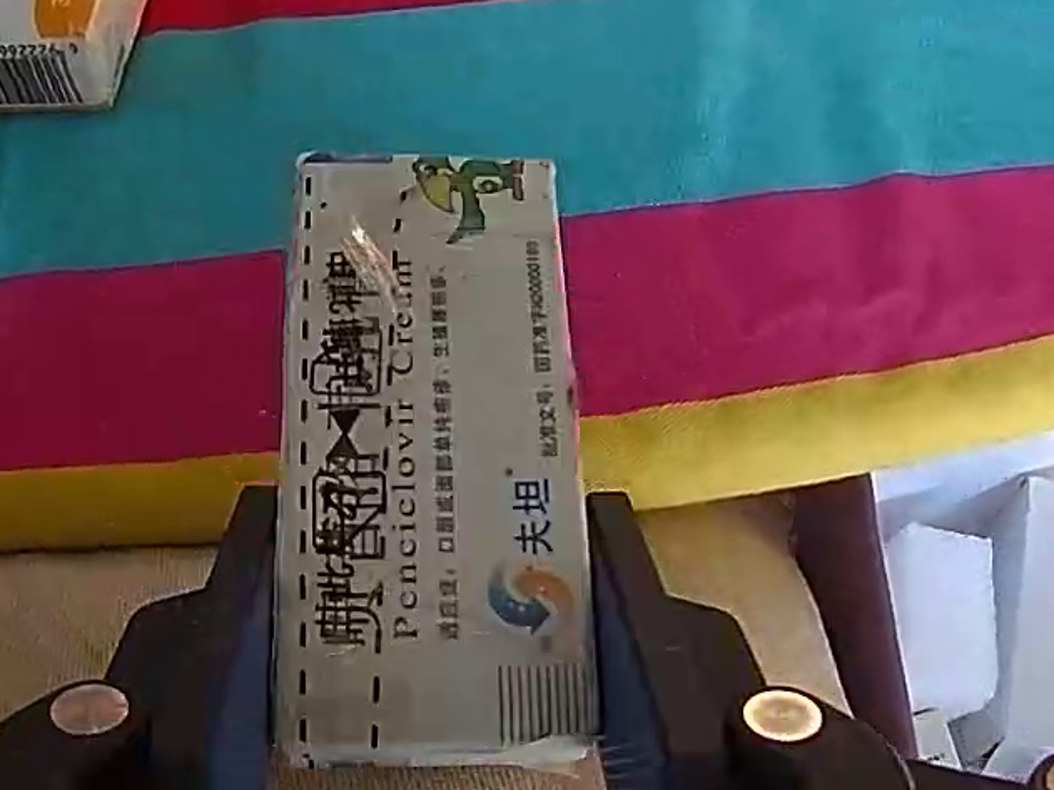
<question>Does the long white cream box stretch wider than 1.5 centimetres?</question>
<answer>Yes</answer>
<question>I want to know how far the long white cream box is from the camera. Report lengths in centimetres. No need to be exact.</question>
<answer>10 centimetres</answer>
